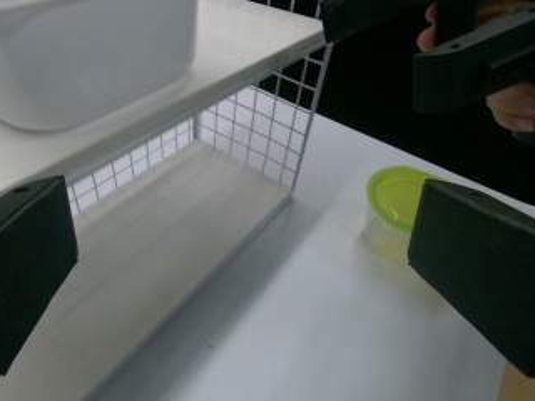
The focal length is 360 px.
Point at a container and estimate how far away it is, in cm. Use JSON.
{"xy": [395, 184], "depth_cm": 36.8}
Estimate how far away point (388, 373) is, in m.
0.291
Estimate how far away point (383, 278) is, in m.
0.357
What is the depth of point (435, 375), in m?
0.292
